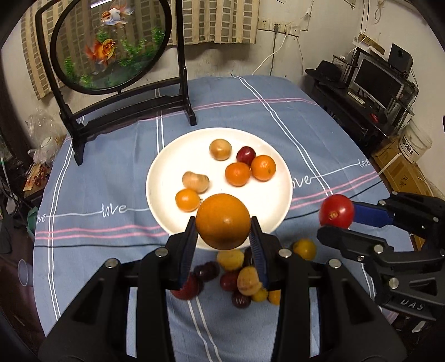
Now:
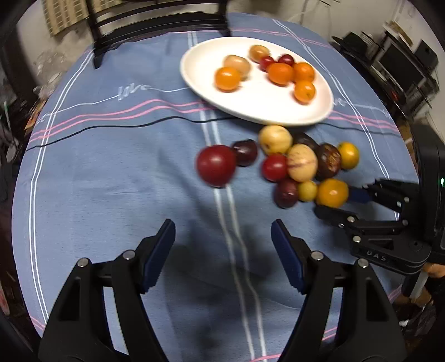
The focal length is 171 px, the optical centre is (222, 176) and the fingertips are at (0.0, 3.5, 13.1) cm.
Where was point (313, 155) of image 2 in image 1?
[257, 280]
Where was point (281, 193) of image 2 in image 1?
[237, 300]
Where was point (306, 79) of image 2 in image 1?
[266, 174]
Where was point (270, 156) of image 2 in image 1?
[227, 272]
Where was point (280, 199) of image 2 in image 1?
[237, 303]
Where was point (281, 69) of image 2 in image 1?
[238, 172]
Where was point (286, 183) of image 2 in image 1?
[239, 294]
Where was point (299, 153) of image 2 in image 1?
[245, 279]
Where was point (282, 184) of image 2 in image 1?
[237, 294]
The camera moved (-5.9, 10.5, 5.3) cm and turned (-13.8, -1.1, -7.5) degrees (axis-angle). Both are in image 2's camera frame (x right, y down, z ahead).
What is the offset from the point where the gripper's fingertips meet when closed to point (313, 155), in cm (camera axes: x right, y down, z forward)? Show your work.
Same point in image 1: (257, 280)
Lens distortion: too large to triangulate
Depth ≈ 15.8 cm
Right of the camera ≈ 9.5 cm
Down from the camera ≈ -2.2 cm
Offset = (right, down, depth) − fingertips = (9.5, -2.2, 15.8) − (0.0, 3.5, 13.1) = (9.5, -5.7, 2.7) cm
Would closing now pinch that exact spot? no
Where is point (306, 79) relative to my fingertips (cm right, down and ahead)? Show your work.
Same point in image 1: (266, 174)
Lens distortion: too large to triangulate
Depth ≈ 23.2 cm
Right of the camera ≈ 14.4 cm
Down from the camera ≈ -16.7 cm
Offset = (right, down, depth) − fingertips = (14.4, -16.7, 23.2) − (0.0, 3.5, 13.1) = (14.4, -20.2, 10.1) cm
Would closing now pinch that exact spot? no
